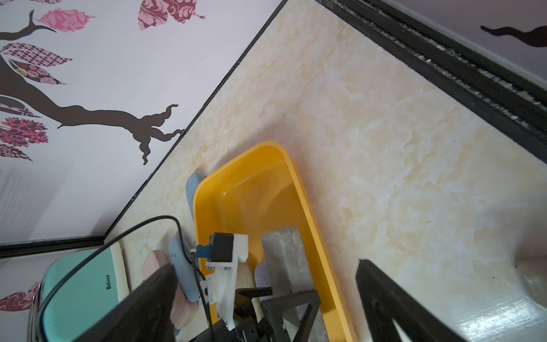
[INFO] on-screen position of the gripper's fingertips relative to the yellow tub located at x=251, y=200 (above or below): Below
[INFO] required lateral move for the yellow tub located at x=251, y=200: Left
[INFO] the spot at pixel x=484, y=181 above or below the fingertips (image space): Above
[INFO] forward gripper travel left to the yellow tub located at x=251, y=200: 286 millimetres
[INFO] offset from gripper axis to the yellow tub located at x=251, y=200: 38 millimetres to the left, 164 millimetres down
